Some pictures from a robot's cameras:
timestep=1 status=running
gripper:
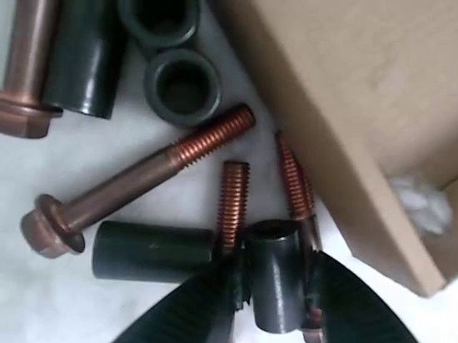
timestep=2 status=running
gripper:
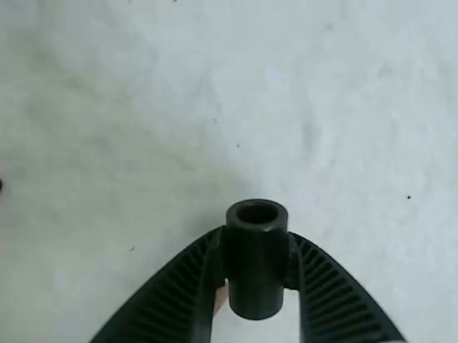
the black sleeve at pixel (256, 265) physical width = 0.021 m
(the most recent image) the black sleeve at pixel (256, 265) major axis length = 0.041 m
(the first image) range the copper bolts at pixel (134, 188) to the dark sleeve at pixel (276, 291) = 0.052 m
